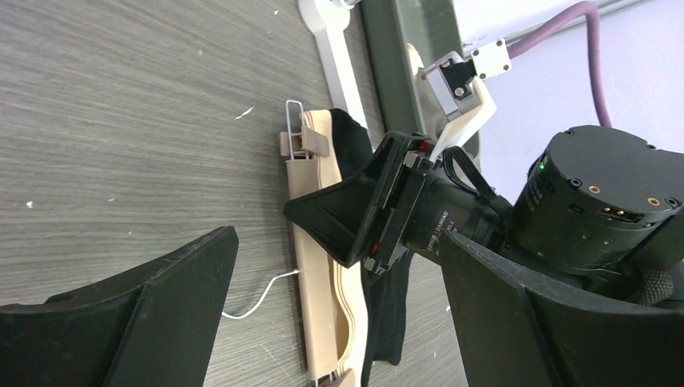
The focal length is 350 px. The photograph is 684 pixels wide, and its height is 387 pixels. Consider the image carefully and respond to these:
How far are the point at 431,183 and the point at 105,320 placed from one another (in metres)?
0.19

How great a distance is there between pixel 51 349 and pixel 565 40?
3.266ft

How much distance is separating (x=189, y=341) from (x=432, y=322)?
18.51 inches

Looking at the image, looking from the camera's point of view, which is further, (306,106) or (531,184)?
(306,106)

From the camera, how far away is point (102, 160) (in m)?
0.20

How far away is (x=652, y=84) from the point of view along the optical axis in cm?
69.0

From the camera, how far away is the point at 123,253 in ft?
0.68

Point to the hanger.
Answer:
[323,282]

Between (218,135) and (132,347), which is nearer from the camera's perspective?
(132,347)

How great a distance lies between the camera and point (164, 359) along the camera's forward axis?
9.0 cm

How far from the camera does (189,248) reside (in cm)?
11.2

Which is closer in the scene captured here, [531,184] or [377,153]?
[531,184]

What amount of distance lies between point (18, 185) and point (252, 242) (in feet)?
0.49

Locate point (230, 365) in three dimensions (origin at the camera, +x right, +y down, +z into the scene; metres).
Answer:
(-0.080, 0.123, 0.250)

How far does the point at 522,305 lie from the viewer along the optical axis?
0.08 m

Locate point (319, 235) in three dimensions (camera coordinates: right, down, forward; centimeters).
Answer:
(-1.7, 3.1, 27.2)

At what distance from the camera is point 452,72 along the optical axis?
214 mm

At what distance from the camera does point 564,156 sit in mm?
157
